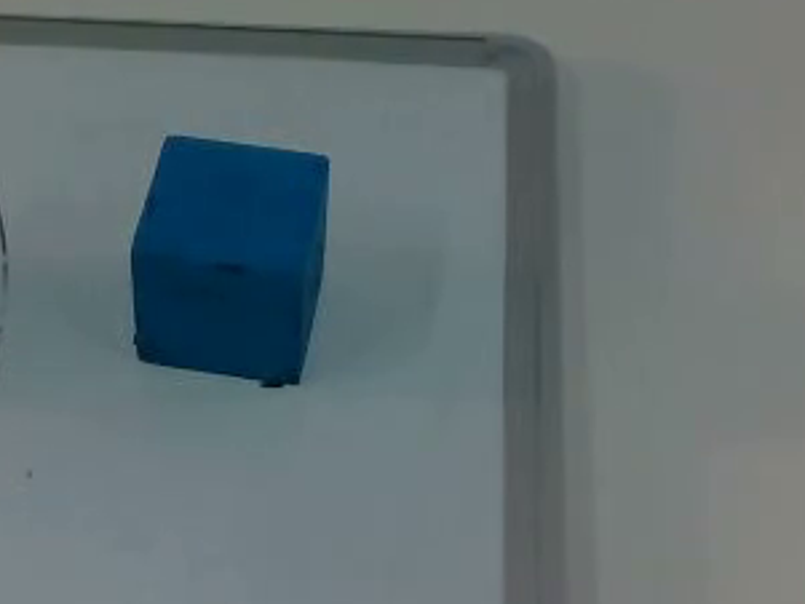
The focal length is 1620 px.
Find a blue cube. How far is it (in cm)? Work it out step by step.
Position in the image: (231, 236)
Endpoints: (212, 370), (244, 145)
Span in the image = sqrt((244 - 212)^2 + (370 - 145)^2) = 227 px
Real span ≈ 6.6 cm
Depth = focal length * real span / span in the image = 1620 * 6.6 / 227 = 47.1 cm
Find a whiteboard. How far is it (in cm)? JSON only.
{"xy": [271, 565], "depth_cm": 43.9}
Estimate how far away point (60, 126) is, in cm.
56.3
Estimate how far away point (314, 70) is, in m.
0.58
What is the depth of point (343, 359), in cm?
48.8
